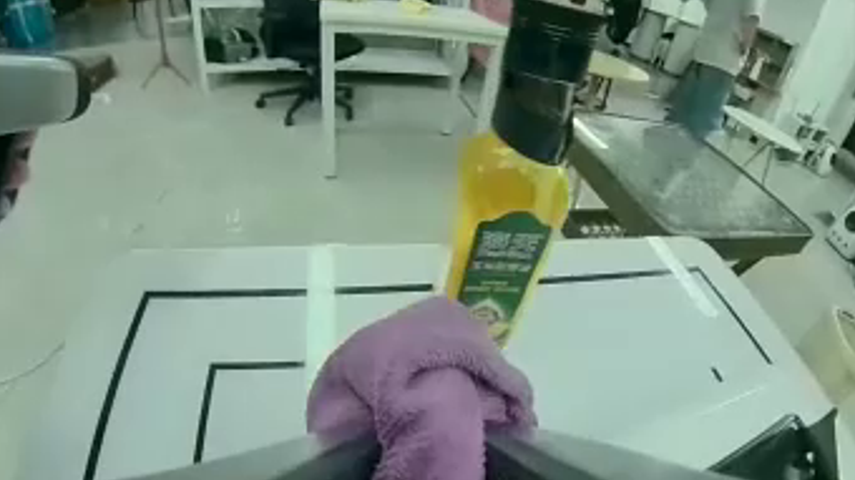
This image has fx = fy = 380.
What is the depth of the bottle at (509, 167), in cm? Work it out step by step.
Physical size ≈ 4.4 cm
Edge pixels: (462, 158), (566, 179)
Size in pixels = sqrt((566 - 462)^2 + (179 - 158)^2) = 106 px
Distance from the camera = focal length * physical size / size in pixels = 380 * 4.4 / 106 = 15.8 cm
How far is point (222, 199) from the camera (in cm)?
160.7
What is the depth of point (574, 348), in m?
0.264
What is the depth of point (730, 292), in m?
0.332
